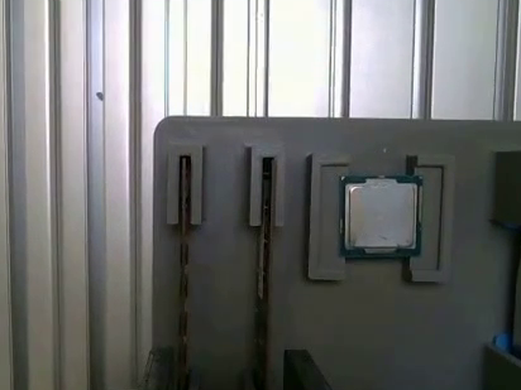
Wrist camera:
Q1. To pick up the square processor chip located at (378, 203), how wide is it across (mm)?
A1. About 35 millimetres.

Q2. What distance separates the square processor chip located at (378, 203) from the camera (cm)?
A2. Somewhere near 22.4 centimetres.

